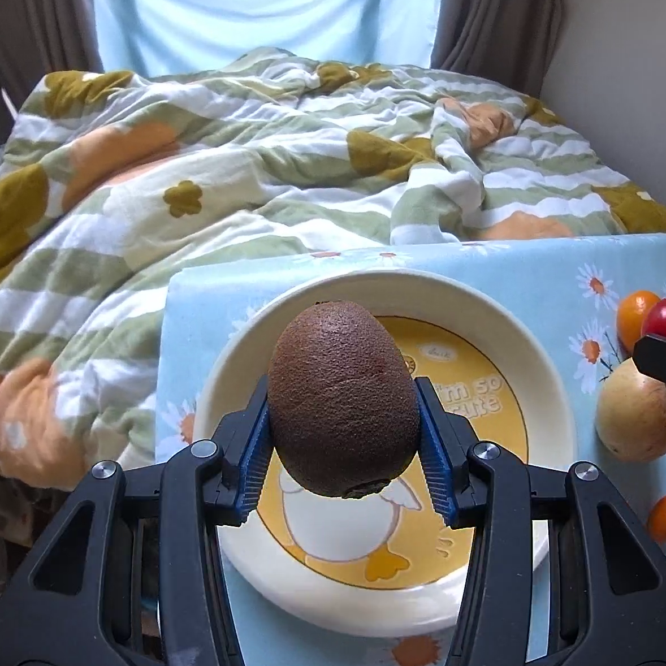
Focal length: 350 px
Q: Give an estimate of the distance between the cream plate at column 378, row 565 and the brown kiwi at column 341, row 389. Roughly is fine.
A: 12 cm
